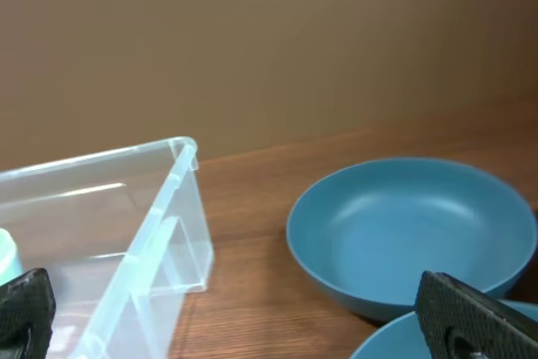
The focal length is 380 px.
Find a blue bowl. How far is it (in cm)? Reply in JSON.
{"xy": [403, 216], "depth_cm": 39.9}
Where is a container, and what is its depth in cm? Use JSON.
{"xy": [99, 212], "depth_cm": 44.1}
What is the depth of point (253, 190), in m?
0.529
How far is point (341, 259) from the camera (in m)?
0.369
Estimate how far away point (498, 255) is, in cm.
30.6
